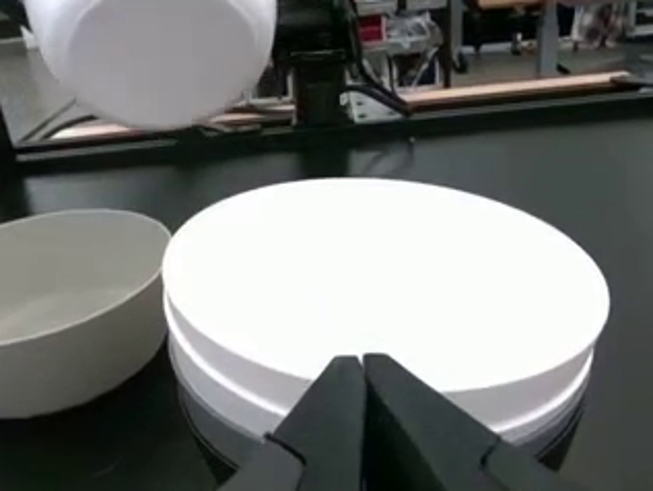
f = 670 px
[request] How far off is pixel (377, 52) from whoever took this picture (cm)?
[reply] 224 cm
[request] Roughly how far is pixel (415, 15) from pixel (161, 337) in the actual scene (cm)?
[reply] 204 cm
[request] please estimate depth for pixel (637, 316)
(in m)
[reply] 0.38 m
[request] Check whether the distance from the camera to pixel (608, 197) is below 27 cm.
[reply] no
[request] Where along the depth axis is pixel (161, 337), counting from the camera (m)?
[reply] 0.38 m
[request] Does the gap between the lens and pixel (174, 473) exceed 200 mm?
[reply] yes
